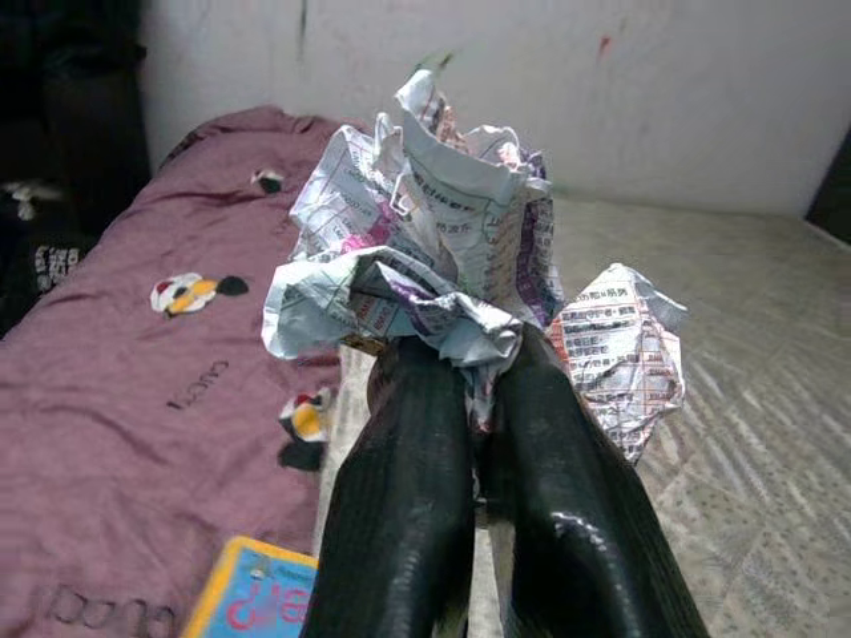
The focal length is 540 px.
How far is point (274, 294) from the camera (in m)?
0.083
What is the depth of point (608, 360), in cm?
11.1
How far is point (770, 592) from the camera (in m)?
0.514
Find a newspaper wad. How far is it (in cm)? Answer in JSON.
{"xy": [616, 342], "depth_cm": 11.2}
